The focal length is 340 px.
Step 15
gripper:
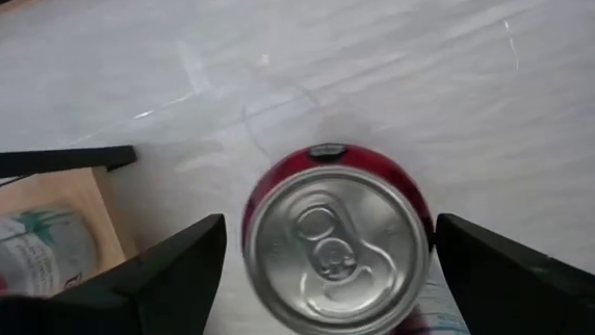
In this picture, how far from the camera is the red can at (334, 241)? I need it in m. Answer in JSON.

{"result_m": 0.081}

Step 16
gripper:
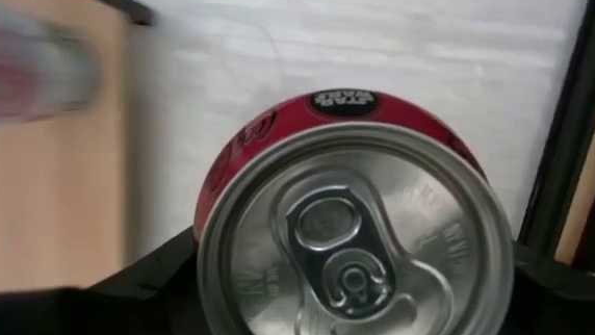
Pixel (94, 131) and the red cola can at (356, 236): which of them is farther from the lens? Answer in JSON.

{"result": "pixel (94, 131)"}

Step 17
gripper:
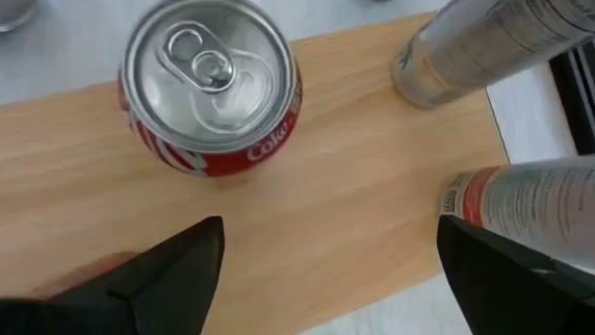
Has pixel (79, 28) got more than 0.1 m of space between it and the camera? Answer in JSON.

{"result": true}

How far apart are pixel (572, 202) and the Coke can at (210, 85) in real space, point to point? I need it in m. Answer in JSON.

{"result_m": 0.164}

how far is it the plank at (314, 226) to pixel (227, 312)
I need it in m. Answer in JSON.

{"result_m": 0.081}

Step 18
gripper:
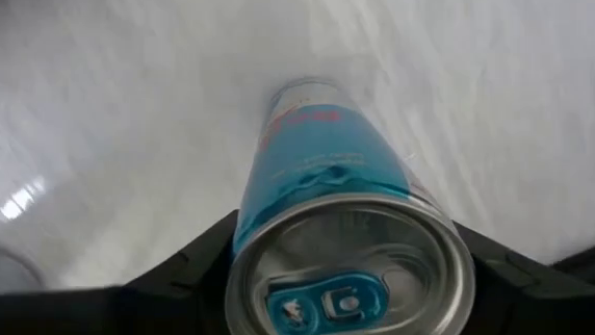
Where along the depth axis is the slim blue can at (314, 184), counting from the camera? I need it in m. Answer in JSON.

{"result_m": 0.068}

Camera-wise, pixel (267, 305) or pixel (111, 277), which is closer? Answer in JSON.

{"result": "pixel (267, 305)"}

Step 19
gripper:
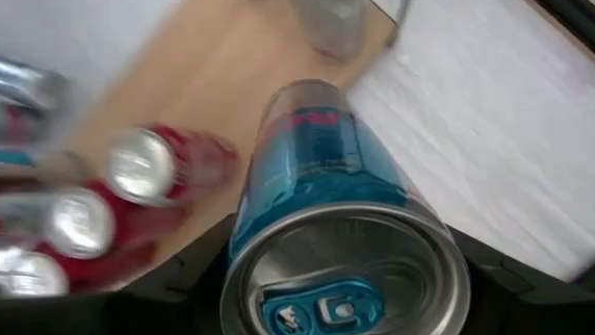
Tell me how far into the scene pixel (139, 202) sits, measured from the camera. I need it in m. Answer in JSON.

{"result_m": 0.256}

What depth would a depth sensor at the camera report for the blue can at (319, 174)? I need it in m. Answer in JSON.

{"result_m": 0.071}

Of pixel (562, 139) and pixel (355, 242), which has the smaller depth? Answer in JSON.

{"result": "pixel (355, 242)"}

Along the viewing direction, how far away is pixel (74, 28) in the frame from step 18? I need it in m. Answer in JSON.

{"result_m": 0.168}

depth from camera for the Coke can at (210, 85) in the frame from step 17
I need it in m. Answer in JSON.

{"result_m": 0.109}

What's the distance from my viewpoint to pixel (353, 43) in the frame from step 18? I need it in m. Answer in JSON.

{"result_m": 0.177}

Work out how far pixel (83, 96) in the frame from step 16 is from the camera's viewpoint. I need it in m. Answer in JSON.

{"result_m": 0.197}

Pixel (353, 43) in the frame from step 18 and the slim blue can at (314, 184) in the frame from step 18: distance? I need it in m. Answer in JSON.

{"result_m": 0.132}

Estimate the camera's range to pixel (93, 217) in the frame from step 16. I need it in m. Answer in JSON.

{"result_m": 0.230}

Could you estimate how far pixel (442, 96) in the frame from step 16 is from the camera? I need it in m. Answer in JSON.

{"result_m": 0.257}

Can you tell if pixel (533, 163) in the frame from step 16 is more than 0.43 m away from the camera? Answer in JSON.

{"result": false}

